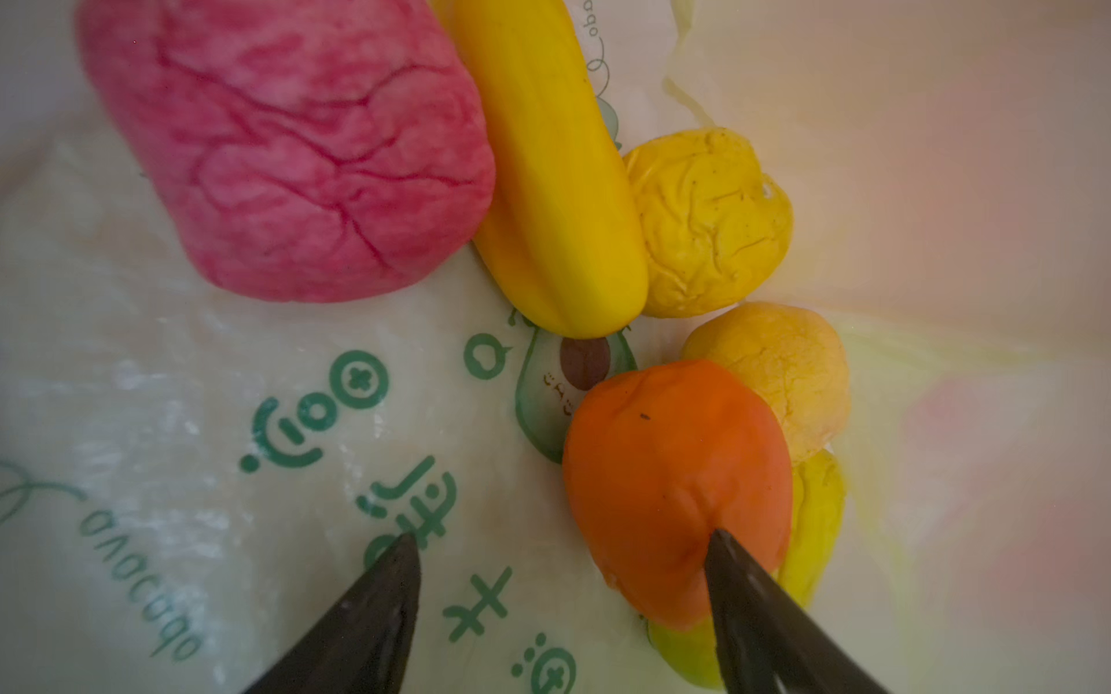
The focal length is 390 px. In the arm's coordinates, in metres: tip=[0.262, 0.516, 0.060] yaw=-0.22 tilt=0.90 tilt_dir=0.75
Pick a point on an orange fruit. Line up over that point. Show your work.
Orange fruit: pixel (673, 480)
Where the gripper would land: (484, 521)
Offset right in the image ~ 0.025 m
Offset up in the image ~ 0.015 m
Image right, in the arm's axes = (cos(yaw), sin(yaw)) = (cos(-0.22), sin(-0.22)) = (0.976, -0.218)
Image up, in the arm's axes = (-sin(yaw), cos(yaw)) = (0.218, 0.976)
Move = offset right * image right + offset up * image up = 0.025 * (0.976, -0.218) + 0.015 * (0.218, 0.976) = (0.028, 0.009) m
Target = tip + move = (0.262, 0.516) + (0.028, 0.009) = (0.290, 0.525) m
Length of the move = sqrt(0.028**2 + 0.009**2) = 0.029 m
Already lined up (within 0.02 m)? 0.029 >= 0.02, so no
